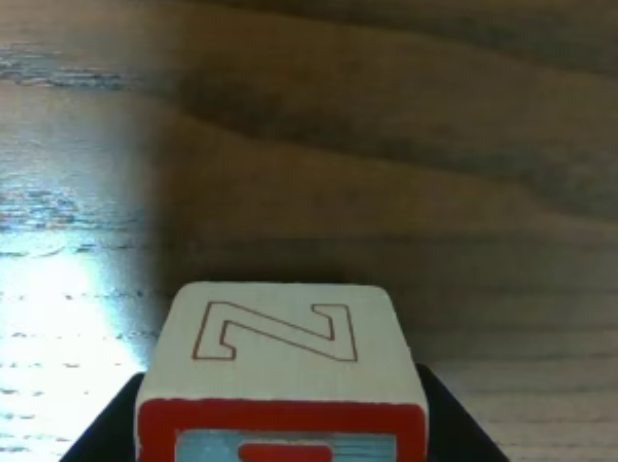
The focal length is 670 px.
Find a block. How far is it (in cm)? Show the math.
Location: (282, 397)
Edge pixels: (136, 416), (426, 416)
Size in the image = 426 - 136 = 290 px
Real size: about 3.0 cm
Distance = focal length * real size / size in the image = 670 * 3.0 / 290 = 6.9 cm
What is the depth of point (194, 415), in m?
0.069
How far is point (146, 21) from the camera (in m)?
0.089
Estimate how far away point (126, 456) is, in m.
0.072
